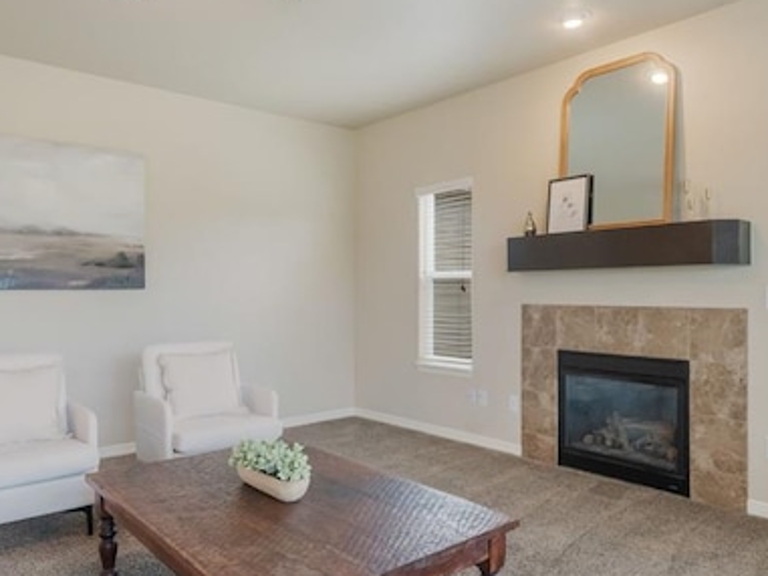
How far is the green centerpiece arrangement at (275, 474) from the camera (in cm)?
227.5
